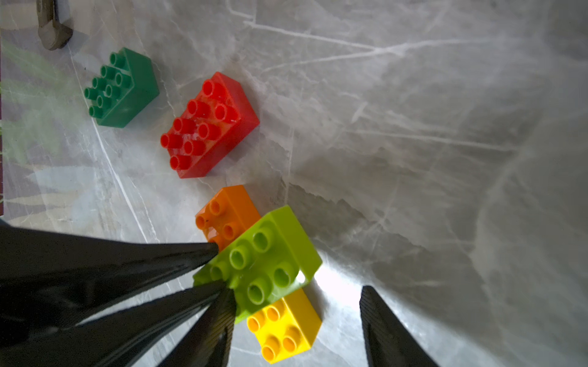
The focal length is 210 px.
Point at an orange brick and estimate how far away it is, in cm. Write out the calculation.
Position in the image: (229, 206)
Opposite edges: (204, 234), (249, 197)
Span in pixels = √((249 − 204)² + (234 − 197)²) = 58 px
True span ≈ 3.6 cm
Depth = focal length × true span ÷ span in pixels = 210 × 3.6 ÷ 58 = 13.0 cm
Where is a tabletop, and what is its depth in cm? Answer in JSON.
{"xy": [414, 159], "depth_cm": 9.8}
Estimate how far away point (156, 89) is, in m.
0.17
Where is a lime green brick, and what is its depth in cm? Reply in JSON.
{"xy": [270, 254], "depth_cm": 9.1}
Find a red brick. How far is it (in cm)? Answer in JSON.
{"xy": [209, 124], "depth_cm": 12.4}
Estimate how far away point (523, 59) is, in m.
0.08
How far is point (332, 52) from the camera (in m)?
0.11
